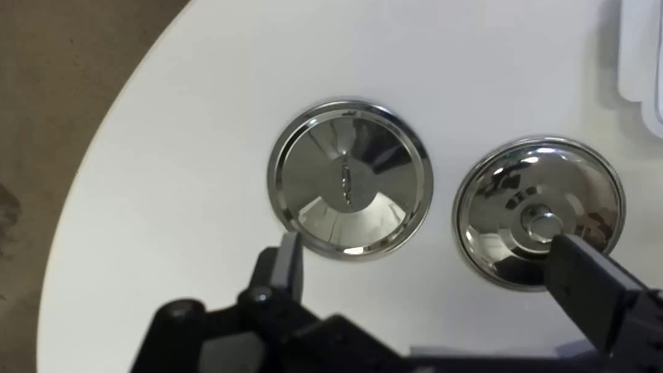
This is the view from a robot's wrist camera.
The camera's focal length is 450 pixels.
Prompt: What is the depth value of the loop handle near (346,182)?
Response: That's 27.8 cm.

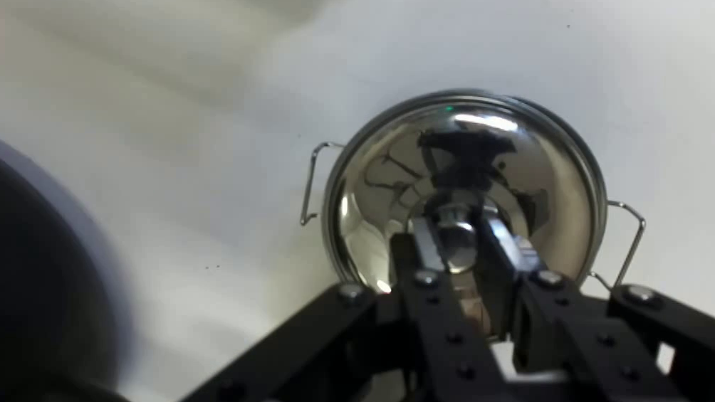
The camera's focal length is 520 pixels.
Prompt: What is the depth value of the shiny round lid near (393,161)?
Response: That's 18.1 cm.

